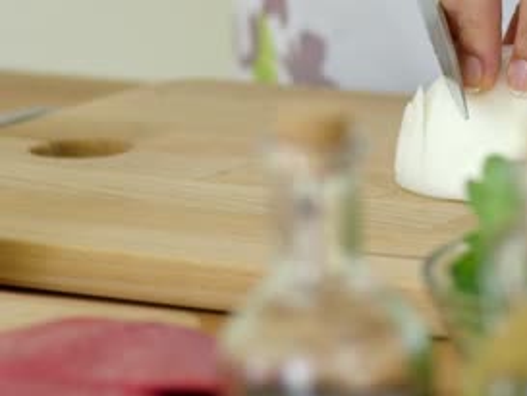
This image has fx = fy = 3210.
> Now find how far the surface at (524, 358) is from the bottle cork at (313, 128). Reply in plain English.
The distance is about 0.093 metres.
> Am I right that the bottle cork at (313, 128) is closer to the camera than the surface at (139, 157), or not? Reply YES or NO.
YES
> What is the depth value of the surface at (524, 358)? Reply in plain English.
Roughly 0.947 metres.
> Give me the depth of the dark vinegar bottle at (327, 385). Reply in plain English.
Close to 0.971 metres.
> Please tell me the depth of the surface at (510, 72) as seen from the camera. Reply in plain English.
Around 1.553 metres.
